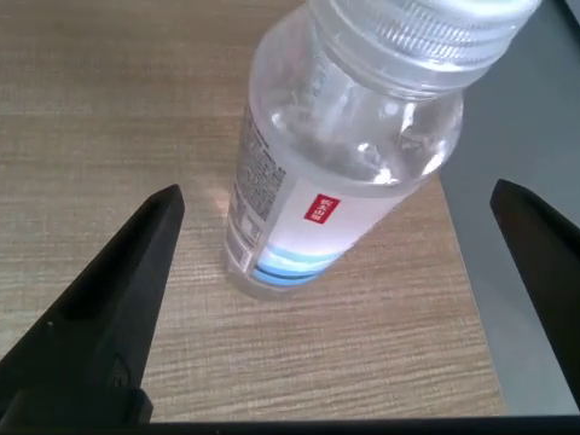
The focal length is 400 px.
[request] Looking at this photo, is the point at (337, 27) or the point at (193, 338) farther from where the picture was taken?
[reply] the point at (193, 338)
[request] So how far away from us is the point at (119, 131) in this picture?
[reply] approx. 23.9cm
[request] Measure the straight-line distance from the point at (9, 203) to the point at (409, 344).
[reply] approx. 23.5cm
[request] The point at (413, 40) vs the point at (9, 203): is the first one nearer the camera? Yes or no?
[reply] yes
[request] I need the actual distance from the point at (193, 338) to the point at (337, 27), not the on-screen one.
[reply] approx. 17.6cm
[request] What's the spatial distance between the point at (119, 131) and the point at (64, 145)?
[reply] approx. 3.1cm
